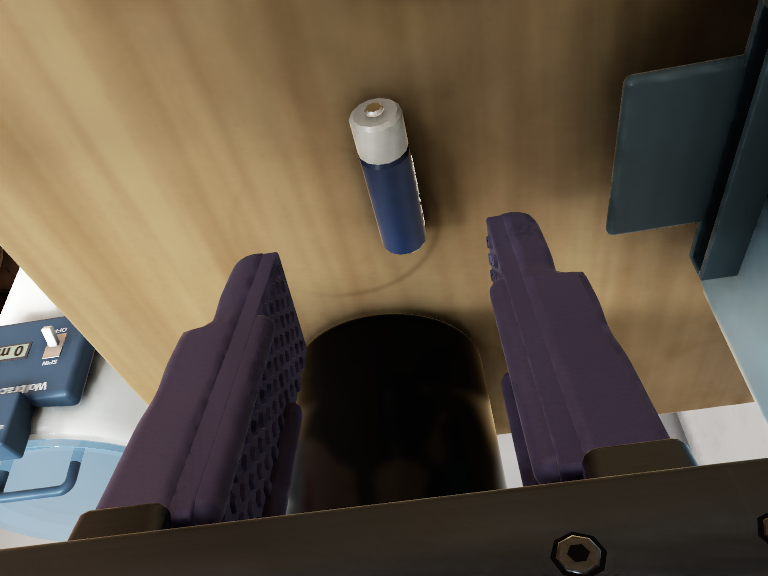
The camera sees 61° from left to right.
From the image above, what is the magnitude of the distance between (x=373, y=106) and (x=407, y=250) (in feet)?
0.158

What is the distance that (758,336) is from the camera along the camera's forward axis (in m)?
0.176

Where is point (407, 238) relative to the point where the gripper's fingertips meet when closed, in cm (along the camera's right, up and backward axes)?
(0.5, 1.4, -4.1)

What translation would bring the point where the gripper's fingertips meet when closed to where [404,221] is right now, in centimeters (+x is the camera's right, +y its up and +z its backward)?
(0.4, 1.9, -3.6)

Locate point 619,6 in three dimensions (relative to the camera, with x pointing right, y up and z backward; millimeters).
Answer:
(56, 67, -156)

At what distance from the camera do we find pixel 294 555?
63mm

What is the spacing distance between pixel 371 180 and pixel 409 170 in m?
0.011

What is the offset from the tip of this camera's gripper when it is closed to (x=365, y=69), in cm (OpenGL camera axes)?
(-0.6, 5.5, -1.2)

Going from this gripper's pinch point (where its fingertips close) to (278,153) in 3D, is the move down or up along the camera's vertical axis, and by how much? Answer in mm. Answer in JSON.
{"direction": "up", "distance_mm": 38}

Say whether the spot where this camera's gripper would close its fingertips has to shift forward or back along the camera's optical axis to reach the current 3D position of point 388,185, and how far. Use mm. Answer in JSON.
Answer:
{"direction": "forward", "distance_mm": 25}

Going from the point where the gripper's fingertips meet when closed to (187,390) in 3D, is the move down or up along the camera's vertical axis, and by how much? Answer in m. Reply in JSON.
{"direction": "down", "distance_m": 0.017}

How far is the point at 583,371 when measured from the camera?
0.093 m

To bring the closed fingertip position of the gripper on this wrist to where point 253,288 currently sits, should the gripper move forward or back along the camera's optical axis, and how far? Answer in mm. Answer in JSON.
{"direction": "back", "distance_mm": 19}

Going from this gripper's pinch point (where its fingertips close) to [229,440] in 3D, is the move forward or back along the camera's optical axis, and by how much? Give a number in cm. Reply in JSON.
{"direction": "back", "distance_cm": 5.7}

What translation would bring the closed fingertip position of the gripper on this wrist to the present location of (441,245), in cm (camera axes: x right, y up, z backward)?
(1.7, 1.4, -6.4)

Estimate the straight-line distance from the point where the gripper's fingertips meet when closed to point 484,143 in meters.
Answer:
0.059

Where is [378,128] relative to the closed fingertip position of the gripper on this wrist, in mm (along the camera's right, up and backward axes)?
(-3, 40, -11)

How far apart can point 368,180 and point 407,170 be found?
0.037ft

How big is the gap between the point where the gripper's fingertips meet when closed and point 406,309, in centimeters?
9.0

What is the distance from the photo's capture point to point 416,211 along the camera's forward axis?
19.1 centimetres
